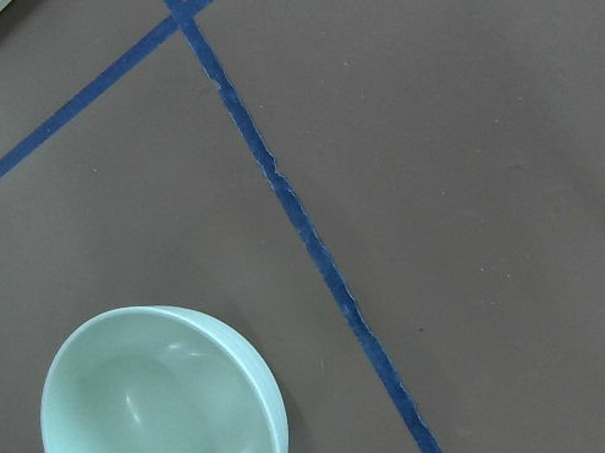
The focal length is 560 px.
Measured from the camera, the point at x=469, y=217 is 27 cm away.
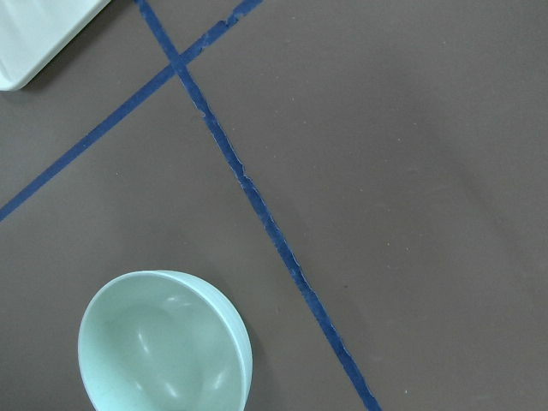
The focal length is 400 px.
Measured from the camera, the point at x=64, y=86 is 35 cm away.
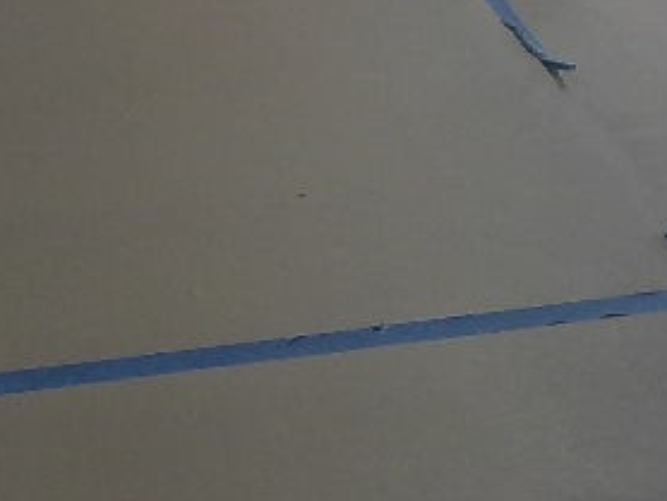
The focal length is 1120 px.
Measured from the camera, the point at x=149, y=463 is 33 cm away.
